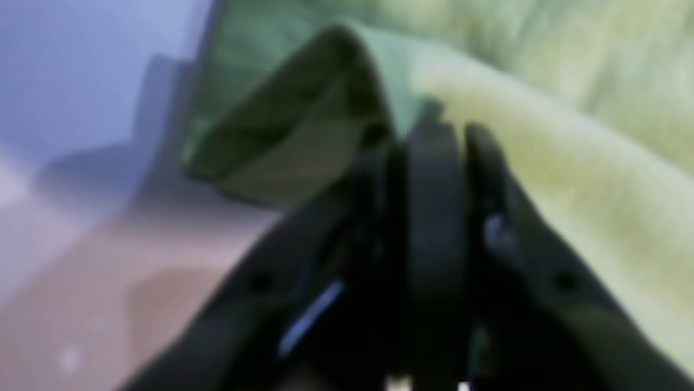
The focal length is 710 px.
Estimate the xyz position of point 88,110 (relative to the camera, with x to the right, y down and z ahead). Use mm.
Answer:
(-50, -16, 145)

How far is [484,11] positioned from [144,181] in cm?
8.4

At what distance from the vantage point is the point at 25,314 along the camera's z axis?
0.493ft

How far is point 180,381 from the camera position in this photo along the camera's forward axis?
73 millimetres

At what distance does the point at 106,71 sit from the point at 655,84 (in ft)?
0.429

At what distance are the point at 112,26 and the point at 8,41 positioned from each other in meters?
0.018

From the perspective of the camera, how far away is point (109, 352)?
157 mm

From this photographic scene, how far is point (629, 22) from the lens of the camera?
17.3cm

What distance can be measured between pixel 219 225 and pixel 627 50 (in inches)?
4.27

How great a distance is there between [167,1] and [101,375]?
0.080 metres

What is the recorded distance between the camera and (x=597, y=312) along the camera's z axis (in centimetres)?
7.8

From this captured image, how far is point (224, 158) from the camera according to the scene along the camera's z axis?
6.00 inches

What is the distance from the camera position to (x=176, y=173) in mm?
153

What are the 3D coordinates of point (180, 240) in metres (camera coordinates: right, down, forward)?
(-0.035, 0.010, 0.156)

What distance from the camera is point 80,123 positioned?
0.145 m

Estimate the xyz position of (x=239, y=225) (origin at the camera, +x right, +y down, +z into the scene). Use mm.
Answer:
(-23, 7, 159)

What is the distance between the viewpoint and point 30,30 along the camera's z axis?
5.47 inches

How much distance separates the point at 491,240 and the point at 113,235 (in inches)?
3.52
